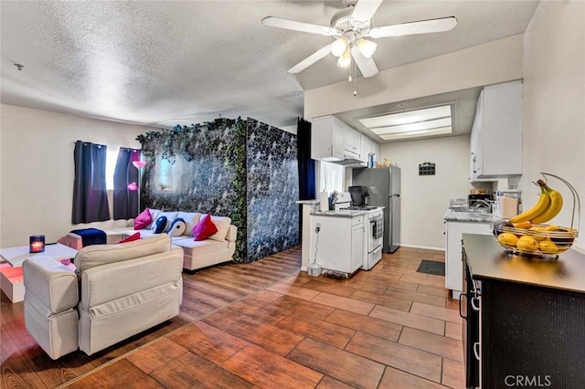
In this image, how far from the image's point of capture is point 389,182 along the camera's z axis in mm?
4918

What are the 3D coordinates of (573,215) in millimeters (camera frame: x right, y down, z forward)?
(1549, 113, 1403)

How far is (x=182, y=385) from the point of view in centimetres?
159

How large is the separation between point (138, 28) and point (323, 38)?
1746 millimetres

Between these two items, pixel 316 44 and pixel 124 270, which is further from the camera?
pixel 316 44

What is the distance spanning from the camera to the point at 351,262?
3.44 metres

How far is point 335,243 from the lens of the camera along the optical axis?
353 centimetres

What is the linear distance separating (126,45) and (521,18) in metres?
3.72

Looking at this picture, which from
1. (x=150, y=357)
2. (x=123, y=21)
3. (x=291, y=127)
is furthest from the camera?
(x=291, y=127)

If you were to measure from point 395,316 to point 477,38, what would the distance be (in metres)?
2.81

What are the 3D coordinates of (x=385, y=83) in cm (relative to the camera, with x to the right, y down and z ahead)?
(114, -136, 312)

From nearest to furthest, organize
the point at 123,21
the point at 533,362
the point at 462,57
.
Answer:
the point at 533,362, the point at 123,21, the point at 462,57

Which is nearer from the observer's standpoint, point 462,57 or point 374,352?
point 374,352

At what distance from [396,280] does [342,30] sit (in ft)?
9.85

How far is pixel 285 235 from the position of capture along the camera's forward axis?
5.28m

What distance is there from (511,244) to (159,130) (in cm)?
732

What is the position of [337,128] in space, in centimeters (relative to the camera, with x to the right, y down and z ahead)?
(67, -98, 378)

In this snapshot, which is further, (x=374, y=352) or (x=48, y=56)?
(x=48, y=56)

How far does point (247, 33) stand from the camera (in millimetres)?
2438

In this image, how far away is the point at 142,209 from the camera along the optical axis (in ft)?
20.7

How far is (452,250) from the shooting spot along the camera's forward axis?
2852 mm

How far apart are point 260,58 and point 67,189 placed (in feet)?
16.4

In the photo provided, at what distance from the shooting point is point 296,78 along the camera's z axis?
342 centimetres
